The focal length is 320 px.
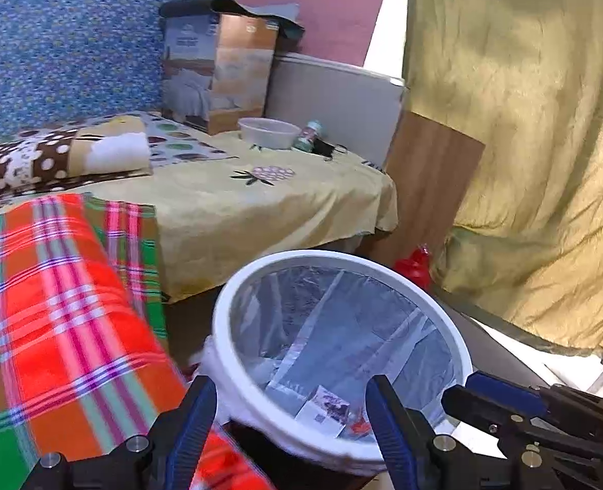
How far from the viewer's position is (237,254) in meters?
0.671

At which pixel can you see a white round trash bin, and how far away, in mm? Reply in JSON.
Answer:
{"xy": [245, 391], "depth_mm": 184}

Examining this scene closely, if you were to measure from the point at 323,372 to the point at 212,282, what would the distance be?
0.363 meters

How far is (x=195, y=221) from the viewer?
1.880ft

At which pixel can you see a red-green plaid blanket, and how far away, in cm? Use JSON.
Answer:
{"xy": [55, 319], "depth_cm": 18.0}

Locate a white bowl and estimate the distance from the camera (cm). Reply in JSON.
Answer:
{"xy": [268, 132], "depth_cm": 105.1}

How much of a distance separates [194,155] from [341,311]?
0.692 m

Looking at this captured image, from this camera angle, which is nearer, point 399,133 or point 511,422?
point 511,422

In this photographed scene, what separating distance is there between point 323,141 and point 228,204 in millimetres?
701

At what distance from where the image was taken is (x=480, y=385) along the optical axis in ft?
0.541

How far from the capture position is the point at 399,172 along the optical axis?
1.027m

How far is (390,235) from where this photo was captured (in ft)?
3.626

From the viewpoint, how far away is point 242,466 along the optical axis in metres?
0.150

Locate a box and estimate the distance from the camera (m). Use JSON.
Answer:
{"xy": [219, 78], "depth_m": 1.031}

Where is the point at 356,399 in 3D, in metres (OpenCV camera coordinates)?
(0.070, 0.191, 0.358)

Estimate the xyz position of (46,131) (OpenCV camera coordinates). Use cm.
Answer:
(-96.2, -49.8, 87.0)

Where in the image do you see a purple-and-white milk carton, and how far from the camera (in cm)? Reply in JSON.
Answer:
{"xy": [325, 409], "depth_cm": 30.4}

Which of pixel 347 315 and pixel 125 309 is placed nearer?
pixel 125 309

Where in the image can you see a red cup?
(361, 425)

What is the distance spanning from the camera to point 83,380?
0.501 feet

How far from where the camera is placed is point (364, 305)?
14.70 inches

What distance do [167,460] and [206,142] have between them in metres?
1.081

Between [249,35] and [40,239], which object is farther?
[249,35]
